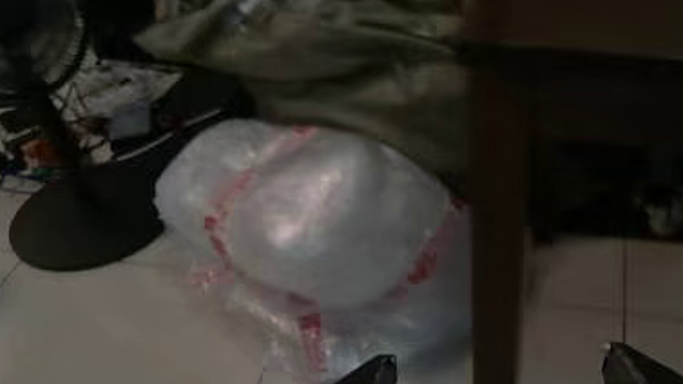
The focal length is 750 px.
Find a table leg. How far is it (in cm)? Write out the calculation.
Pixel: (506, 292)
Edge pixels: (474, 309), (521, 310)
Apparent size = √((521 − 474)² + (310 − 309)²) = 47 px
True size ≈ 4.1 cm
Distance = focal length × true size / apparent size = 750 × 4.1 / 47 = 65.4 cm
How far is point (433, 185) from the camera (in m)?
1.02
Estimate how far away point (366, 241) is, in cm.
97.5
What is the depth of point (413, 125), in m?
0.98
